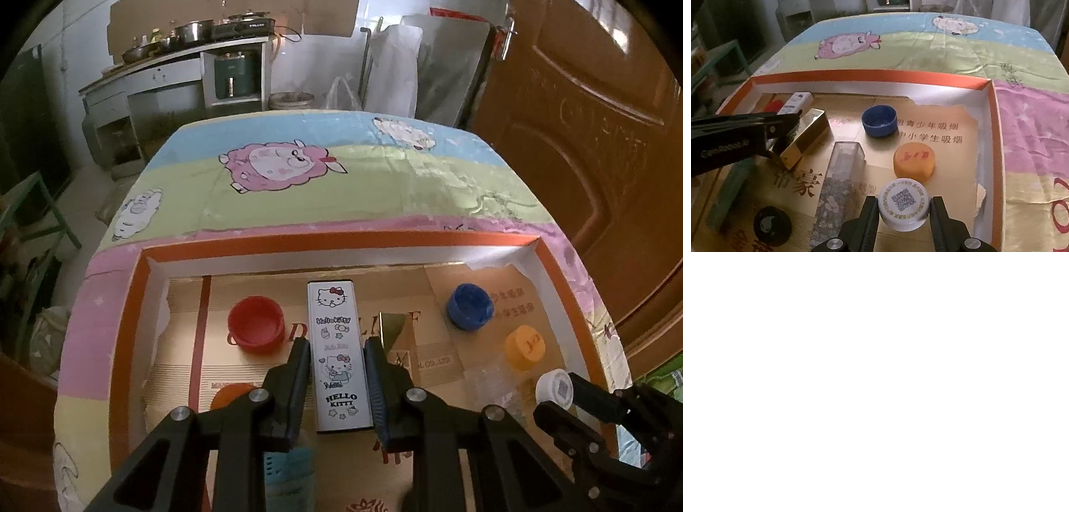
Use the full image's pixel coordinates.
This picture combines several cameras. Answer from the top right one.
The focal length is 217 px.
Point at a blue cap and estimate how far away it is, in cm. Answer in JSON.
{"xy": [879, 120], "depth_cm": 18.2}
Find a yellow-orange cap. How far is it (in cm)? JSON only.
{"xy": [913, 161], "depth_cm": 14.7}
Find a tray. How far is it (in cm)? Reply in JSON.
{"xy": [995, 131], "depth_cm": 14.5}
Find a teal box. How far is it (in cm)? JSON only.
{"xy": [729, 187], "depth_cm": 14.2}
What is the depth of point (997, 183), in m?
0.12
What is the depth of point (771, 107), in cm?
21.0
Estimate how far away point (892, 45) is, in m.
0.30
